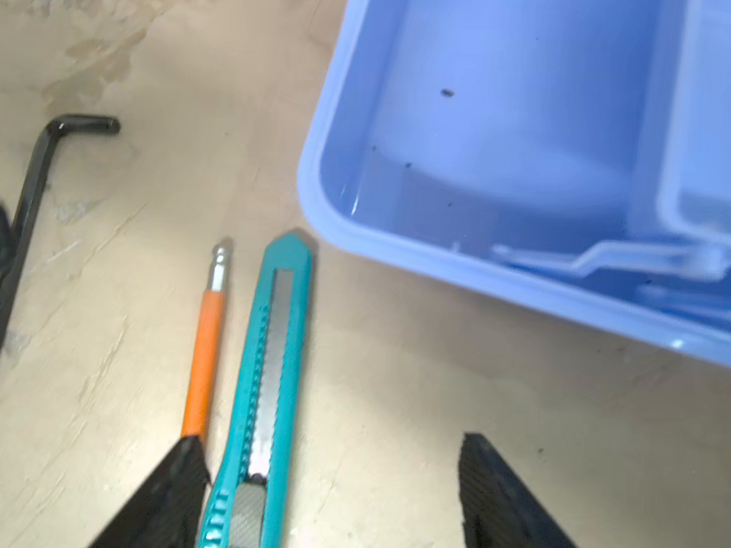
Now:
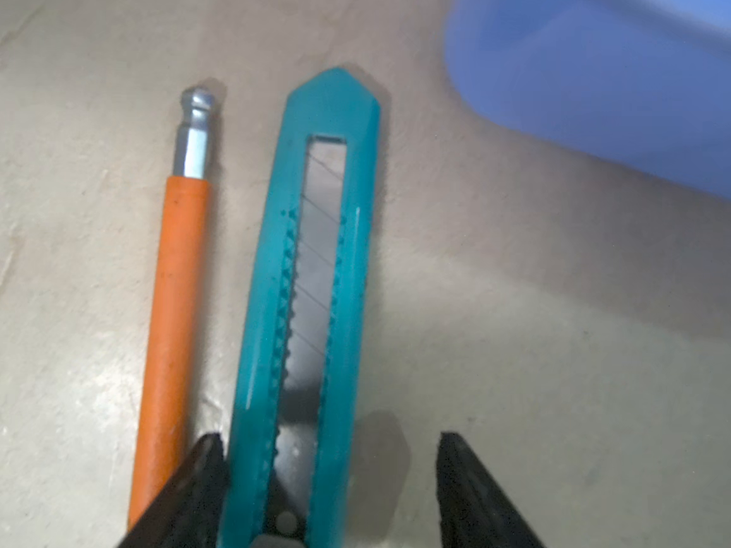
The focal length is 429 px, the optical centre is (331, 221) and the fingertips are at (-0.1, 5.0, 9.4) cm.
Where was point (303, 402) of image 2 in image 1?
[267, 412]
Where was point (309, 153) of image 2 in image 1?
[275, 277]
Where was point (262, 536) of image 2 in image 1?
[243, 484]
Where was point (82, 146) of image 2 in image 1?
[162, 274]
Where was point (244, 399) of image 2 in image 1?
[236, 410]
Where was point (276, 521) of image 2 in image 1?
[250, 476]
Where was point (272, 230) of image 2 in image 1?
[255, 317]
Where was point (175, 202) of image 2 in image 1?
[206, 304]
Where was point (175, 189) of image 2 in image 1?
[207, 297]
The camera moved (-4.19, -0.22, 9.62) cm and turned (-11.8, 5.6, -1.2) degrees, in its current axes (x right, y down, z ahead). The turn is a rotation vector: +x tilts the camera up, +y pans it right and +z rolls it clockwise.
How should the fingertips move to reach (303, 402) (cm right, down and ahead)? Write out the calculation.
In image 1: (267, 412)
Lens distortion: small, but non-square pixels can throw off triangulation
Depth by eye ≈ 10.2 cm
Right of the camera ≈ -0.7 cm
Down from the camera ≈ 4.0 cm
Offset = (right, down, depth) - fingertips = (-0.7, 4.0, 10.2) - (-0.1, 5.0, 9.4) = (-0.6, -1.0, 0.8) cm
Would the fingertips close on that exact spot? maybe
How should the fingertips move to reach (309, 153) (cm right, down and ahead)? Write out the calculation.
In image 1: (275, 277)
Lens distortion: small
Without the rotation = (275, 277) rotated by (11.8, -5.6, 1.2) degrees = (232, 187)
Disparity in x = 232 - 309 = -77 px
Pixels from centre = 232 - 331 = -99 px
Depth = (focal length × move right - pixels from centre × move ahead) / disparity = (429 × (-4.19) - (-99) × 9.62) / (-77) = (-1797.51 - (-952.38)) / (-77) = -845.13 / (-77) = 11.0 cm
Right of the camera = (x - centre x) × depth / focal length = (309 - 331) × 11.0 / 429 = -0.6 cm
Down from the camera = (y - centre y) × depth / focal length = (153 - 221) × 11.0 / 429 = -1.7 cm
Offset = (right, down, depth) - fingertips = (-0.6, -1.7, 11.0) - (-0.1, 5.0, 9.4) = (-0.5, -6.7, 1.6) cm
Would the fingertips close on that exact spot? no
